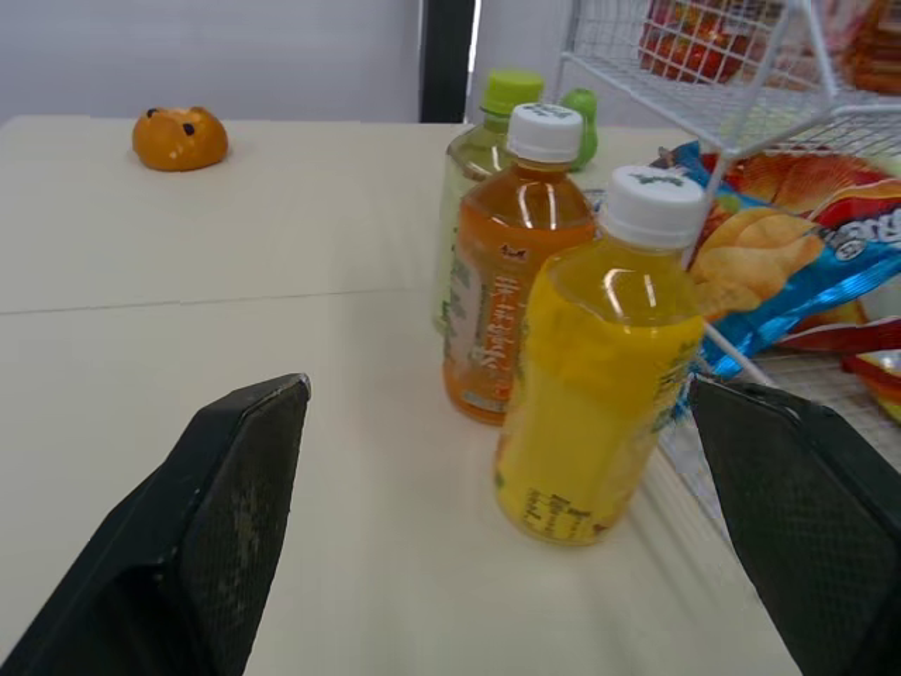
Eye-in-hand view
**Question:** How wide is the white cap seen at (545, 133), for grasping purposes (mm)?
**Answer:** About 29 mm, judging by the image.

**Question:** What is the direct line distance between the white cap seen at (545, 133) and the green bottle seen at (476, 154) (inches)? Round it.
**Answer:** approx 3 in

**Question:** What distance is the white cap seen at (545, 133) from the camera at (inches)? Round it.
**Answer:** About 8 in from the camera.

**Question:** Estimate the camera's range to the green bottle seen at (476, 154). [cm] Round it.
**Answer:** The green bottle seen at (476, 154) sits about 28 cm away.

